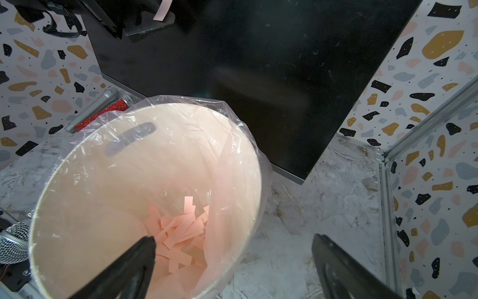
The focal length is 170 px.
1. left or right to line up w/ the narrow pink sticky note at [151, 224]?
left
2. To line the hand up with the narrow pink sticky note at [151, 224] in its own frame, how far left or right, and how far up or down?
17 centimetres left and 19 centimetres down
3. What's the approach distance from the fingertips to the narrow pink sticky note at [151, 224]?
~17 centimetres
